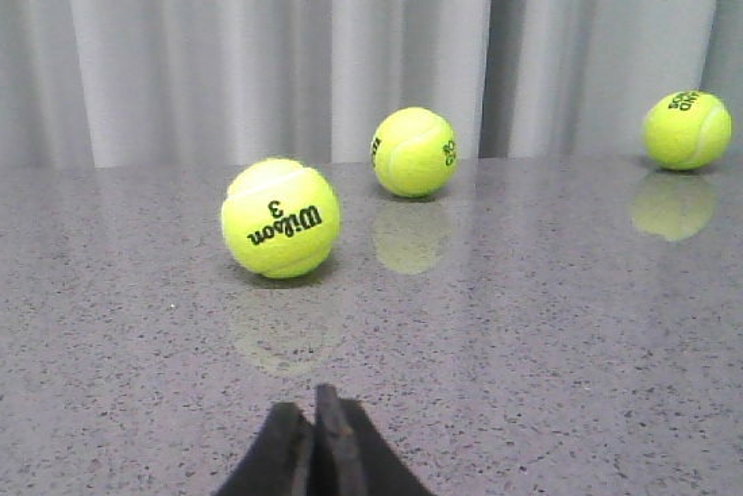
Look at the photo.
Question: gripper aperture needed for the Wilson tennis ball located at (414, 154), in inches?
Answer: Around 2.6 in

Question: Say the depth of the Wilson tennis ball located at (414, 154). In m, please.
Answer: Around 0.500 m

